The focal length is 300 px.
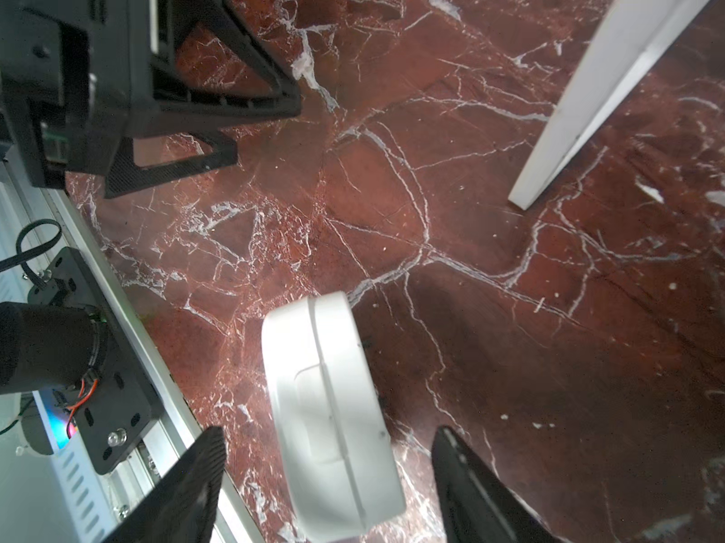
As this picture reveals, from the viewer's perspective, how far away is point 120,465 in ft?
0.729

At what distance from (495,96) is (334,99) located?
0.115m

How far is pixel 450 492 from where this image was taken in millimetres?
88

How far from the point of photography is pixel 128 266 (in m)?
0.263

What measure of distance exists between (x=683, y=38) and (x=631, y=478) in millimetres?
223

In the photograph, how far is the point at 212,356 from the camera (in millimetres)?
226

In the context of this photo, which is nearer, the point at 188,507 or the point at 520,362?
the point at 188,507

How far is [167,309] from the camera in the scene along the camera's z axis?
0.800 ft

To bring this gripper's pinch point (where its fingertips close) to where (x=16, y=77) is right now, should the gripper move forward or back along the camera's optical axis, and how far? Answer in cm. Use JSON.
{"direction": "back", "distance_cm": 2.7}

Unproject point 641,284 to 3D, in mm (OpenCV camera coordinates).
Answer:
(142, 6, 177)

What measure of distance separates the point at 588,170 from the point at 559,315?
0.263 ft

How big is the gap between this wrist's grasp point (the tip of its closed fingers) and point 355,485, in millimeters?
23

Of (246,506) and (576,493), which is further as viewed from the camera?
(246,506)

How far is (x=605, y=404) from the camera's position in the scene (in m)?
0.171

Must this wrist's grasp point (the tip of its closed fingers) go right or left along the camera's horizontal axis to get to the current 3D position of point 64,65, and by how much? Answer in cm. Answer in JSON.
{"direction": "left", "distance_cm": 7.3}

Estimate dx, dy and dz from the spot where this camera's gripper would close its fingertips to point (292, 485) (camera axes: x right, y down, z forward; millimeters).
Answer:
(-14, 21, 11)

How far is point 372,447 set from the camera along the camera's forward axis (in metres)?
0.108

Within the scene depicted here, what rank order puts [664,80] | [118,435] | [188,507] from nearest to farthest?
[188,507], [664,80], [118,435]

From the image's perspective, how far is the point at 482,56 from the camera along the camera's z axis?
8.64 inches

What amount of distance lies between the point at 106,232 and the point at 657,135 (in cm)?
42.9

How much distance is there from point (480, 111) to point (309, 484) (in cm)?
22.2

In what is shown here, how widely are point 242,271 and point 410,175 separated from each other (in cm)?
14.4

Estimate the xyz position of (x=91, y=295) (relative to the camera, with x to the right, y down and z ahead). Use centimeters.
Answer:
(-25.0, 2.0, 25.3)

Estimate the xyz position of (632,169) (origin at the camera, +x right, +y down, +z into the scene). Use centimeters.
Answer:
(14.7, -5.3, 18.7)

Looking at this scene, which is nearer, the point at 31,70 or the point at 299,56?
the point at 31,70

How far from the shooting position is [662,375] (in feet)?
0.553

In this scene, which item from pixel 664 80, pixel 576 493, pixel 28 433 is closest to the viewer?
pixel 576 493
